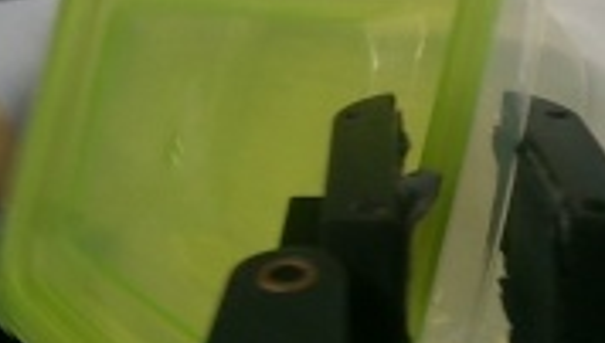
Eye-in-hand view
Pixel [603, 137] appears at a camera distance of 13.7 cm.
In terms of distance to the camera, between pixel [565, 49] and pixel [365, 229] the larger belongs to pixel [565, 49].
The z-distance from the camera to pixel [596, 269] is 7.3 cm.
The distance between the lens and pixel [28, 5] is 39.1 cm.
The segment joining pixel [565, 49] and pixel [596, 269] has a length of 8.5 cm.
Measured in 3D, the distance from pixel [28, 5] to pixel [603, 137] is 33.2 cm.
